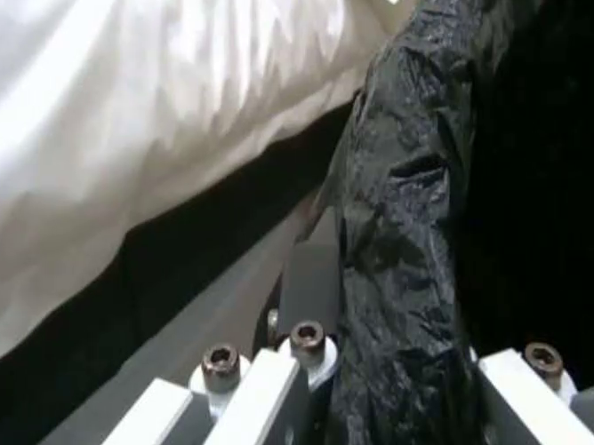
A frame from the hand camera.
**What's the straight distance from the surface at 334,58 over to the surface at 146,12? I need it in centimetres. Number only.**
35.8

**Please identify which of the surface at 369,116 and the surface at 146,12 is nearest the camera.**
surface at 369,116

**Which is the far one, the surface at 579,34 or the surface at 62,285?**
surface at 62,285

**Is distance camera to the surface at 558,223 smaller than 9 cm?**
no

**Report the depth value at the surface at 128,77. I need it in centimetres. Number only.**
34.5

